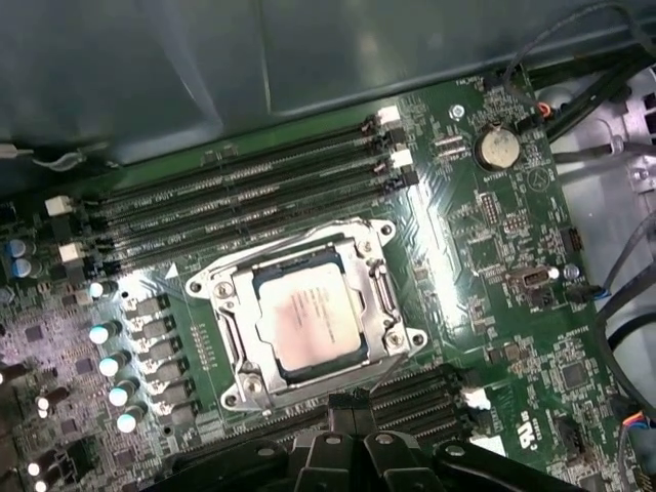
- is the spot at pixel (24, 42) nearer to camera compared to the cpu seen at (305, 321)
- yep
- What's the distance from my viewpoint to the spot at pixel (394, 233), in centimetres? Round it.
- 20 cm
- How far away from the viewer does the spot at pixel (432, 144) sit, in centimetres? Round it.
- 20 cm
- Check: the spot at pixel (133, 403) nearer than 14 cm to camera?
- nope
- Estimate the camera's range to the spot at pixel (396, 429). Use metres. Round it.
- 0.19 m
